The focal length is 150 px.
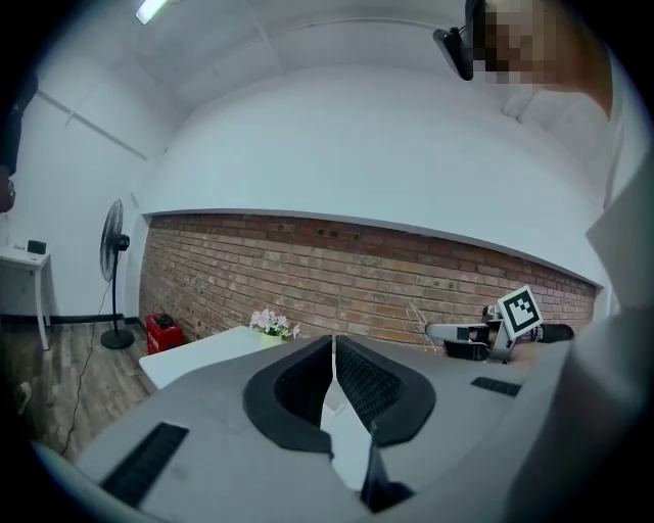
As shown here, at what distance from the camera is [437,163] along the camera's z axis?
0.610 metres

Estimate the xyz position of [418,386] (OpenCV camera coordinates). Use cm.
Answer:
(3.6, 5.0, 4.6)

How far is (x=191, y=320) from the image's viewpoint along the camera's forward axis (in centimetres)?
92.1

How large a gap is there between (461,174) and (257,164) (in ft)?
3.732

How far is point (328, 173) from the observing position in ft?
2.291

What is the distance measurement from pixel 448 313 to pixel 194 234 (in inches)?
70.86

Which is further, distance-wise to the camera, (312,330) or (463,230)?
(312,330)

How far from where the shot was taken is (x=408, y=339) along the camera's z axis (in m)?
0.673

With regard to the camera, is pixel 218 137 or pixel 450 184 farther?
pixel 218 137

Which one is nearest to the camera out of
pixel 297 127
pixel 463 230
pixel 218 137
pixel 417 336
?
pixel 463 230

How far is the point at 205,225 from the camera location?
0.993 meters

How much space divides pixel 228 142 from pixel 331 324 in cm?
147.1

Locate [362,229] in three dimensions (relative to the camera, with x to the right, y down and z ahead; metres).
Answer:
(0.173, -0.165, 0.783)

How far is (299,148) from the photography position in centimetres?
75.0

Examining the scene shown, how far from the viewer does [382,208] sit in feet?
2.085

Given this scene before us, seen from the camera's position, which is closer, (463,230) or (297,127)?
(463,230)

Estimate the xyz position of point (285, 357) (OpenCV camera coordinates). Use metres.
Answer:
(-0.024, 0.053, 0.075)

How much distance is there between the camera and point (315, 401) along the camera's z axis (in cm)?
7.9

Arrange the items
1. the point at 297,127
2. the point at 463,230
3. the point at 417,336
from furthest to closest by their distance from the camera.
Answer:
1. the point at 297,127
2. the point at 417,336
3. the point at 463,230

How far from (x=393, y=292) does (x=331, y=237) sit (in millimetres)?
424

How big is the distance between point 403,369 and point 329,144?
3.117ft

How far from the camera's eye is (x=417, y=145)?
0.637 metres

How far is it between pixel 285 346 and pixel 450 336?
0.836 ft
